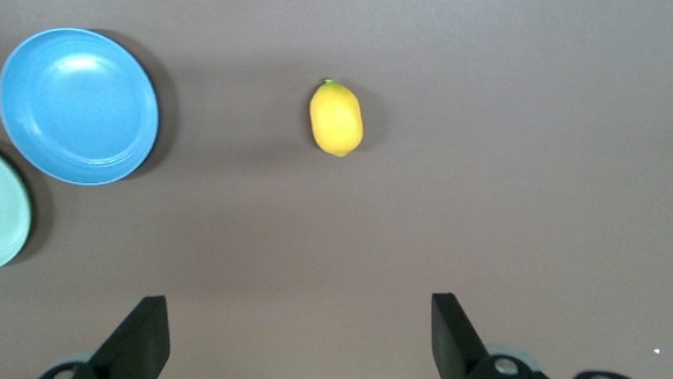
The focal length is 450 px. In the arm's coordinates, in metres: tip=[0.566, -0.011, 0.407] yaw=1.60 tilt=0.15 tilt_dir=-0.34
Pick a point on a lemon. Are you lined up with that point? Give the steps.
Lemon: pixel (336, 123)
Spot straight below the gripper: (334, 110)
Gap right in the image ≈ 0.002 m
Gap up in the image ≈ -0.015 m
Image right, in the arm's axes = (cos(yaw), sin(yaw)) = (cos(1.60), sin(1.60)) = (-0.029, 1.000)
Image up, in the arm's axes = (-sin(yaw), cos(yaw)) = (-1.000, -0.029)
Move = gap right × image right + gap up × image up = 0.002 × (-0.029, 1.000) + (-0.015) × (-1.000, -0.029) = (0.015, 0.002) m
New position = tip + move = (0.566, -0.011) + (0.015, 0.002) = (0.581, -0.009) m
Distance to move = √(0.015² + 0.002²) = 0.015 m
Lined up (within 0.02 m)? 0.015 < 0.02, so yes
